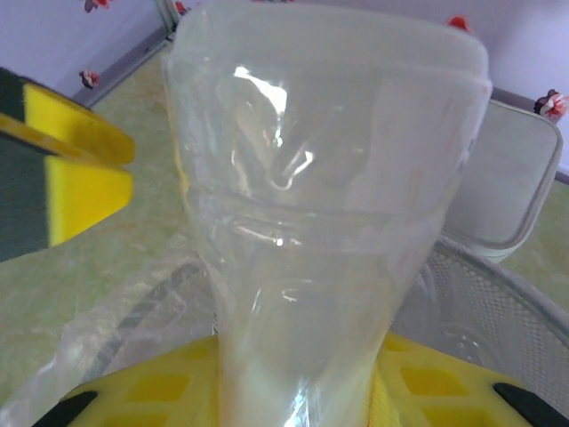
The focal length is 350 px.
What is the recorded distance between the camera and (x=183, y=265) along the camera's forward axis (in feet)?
0.620

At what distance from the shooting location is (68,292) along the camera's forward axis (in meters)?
0.488

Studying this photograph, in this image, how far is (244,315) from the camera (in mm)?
68

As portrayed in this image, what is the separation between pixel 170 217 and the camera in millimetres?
534

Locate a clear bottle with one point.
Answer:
(329, 205)

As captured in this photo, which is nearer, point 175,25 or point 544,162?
point 544,162

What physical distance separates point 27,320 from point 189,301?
439 millimetres

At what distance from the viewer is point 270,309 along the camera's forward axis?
6.6 cm

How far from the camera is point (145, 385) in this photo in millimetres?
69

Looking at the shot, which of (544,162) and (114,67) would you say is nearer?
(544,162)

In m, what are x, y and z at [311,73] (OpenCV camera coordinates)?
(0.005, -0.026, 0.064)

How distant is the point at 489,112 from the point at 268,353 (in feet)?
1.688

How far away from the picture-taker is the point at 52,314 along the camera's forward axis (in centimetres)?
47.4

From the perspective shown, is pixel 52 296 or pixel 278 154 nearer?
pixel 278 154

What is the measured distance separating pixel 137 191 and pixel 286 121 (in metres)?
0.554

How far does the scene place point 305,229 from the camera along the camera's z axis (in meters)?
0.066

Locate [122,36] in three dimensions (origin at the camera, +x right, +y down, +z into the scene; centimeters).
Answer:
(-35.5, -38.2, 73.9)
